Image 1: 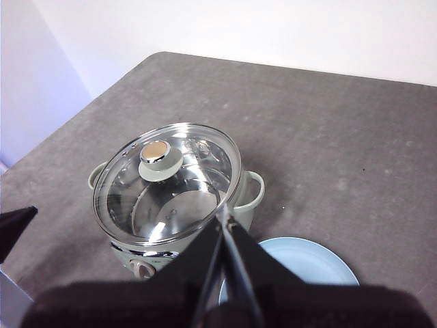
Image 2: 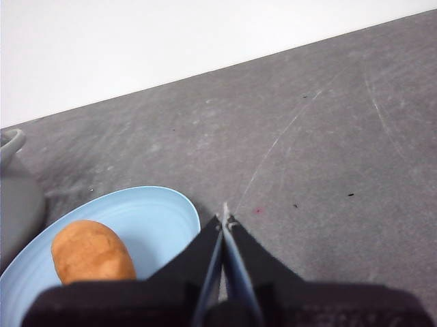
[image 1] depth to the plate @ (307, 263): 18.7in.
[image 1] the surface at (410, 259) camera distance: 17.8in.
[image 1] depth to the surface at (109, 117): 34.6in.
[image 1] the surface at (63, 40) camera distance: 55.7in.
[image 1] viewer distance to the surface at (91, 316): 2.1in.
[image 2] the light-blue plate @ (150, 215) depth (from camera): 13.5in.
